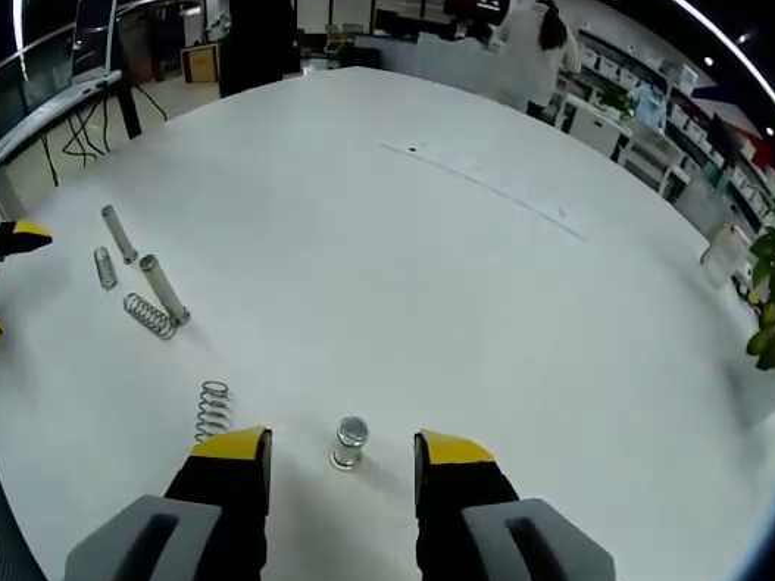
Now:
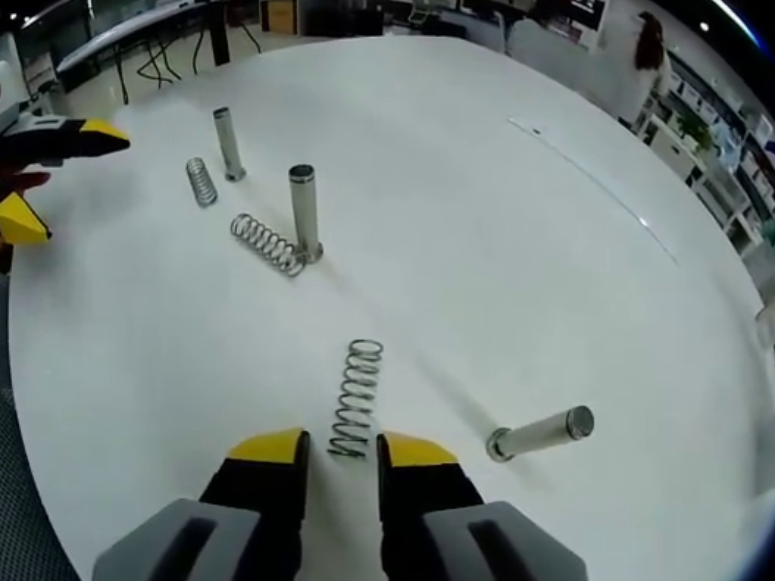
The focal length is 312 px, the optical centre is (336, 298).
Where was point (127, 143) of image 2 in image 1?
[50, 239]
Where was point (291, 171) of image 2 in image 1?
[141, 262]
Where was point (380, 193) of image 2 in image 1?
[240, 254]
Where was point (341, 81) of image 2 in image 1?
[229, 143]
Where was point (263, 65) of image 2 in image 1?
[166, 136]
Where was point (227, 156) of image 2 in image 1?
[120, 244]
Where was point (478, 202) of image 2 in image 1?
[332, 241]
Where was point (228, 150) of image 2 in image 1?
[120, 240]
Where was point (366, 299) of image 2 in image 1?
[221, 349]
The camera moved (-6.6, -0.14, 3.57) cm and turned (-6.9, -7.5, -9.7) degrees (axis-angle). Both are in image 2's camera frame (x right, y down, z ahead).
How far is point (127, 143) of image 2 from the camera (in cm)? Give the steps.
In image 1: (50, 239)
Lens distortion: too large to triangulate
Depth by eye ~ 18.1 cm
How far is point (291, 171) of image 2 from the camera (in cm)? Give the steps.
In image 1: (141, 262)
Lens distortion: too large to triangulate
Depth by eye ~ 12.8 cm
